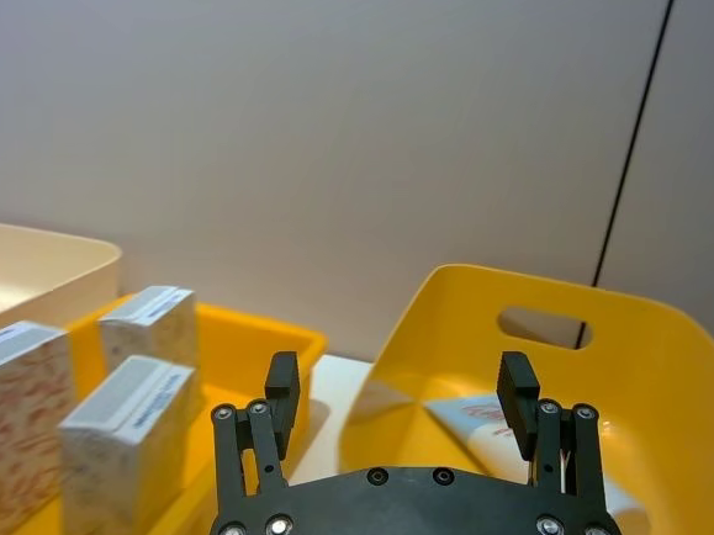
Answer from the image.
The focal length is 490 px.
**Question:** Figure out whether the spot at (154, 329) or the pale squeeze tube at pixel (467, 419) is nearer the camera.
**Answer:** spot at (154, 329)

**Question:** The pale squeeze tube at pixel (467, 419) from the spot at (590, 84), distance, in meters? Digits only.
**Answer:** 0.279

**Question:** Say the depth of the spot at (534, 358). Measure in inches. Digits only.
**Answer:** 16.6

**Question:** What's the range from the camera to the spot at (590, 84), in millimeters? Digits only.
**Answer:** 371

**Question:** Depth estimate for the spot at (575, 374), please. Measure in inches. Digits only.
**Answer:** 16.3

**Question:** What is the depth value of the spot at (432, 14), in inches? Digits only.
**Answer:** 15.0

